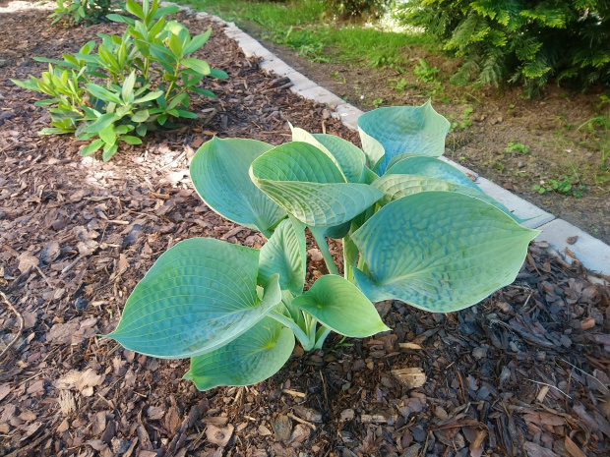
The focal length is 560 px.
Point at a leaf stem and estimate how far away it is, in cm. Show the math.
Location: (325, 251)
Edge pixels: (310, 227), (337, 275)
Span in the image = sqrt((337 - 310)**2 + (275 - 227)**2) = 55 px
Actual span ~ 7.8 cm
Depth = focal length * actual span / span in the image = 560 * 7.8 / 55 = 79.4 cm
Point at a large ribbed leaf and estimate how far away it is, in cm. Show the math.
Location: (440, 251)
Edge pixels: (361, 255), (538, 231)
Span in the image = sqrt((538 - 361)**2 + (255 - 231)**2) = 179 px
Actual span ~ 21.1 cm
Depth = focal length * actual span / span in the image = 560 * 21.1 / 179 = 66.0 cm
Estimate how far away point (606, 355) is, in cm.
92.3
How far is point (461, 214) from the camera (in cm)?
64.9
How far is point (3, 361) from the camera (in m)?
0.940
